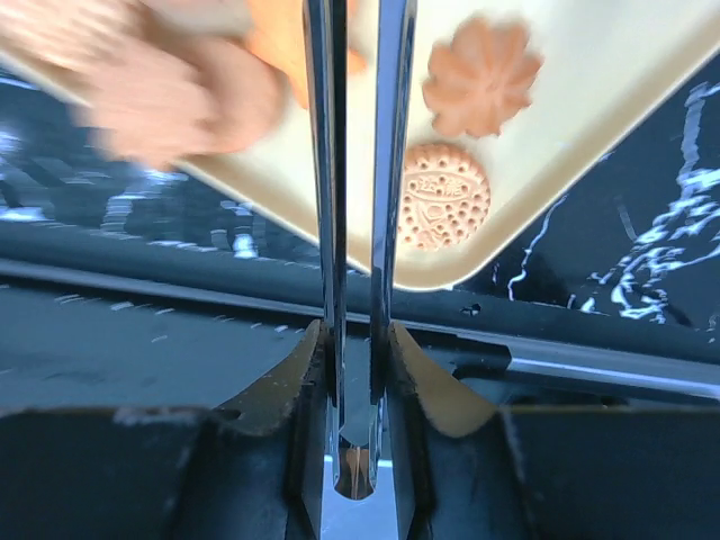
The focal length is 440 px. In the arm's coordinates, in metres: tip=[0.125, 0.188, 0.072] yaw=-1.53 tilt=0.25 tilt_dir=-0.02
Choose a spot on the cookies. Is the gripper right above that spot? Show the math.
Cookies: at (446, 197)
Going straight down, the gripper lands at: (358, 226)
Offset right in the image ≈ 0.039 m
Offset up in the image ≈ 0.018 m
Image right, in the arm's axes = (cos(yaw), sin(yaw)) = (cos(-1.53), sin(-1.53)) = (0.041, -0.999)
Image up, in the arm's axes = (-sin(yaw), cos(yaw)) = (0.999, 0.041)
Move = offset right · image right + offset up · image up = 0.039 · (0.041, -0.999) + 0.018 · (0.999, 0.041) = (0.020, -0.038) m
Goal = tip + move = (0.125, 0.188) + (0.020, -0.038) = (0.145, 0.150) m
Distance to move = √(0.020² + (-0.038)²) = 0.043 m
Lined up (within 0.02 m)? 0.043 ≥ 0.02, so no
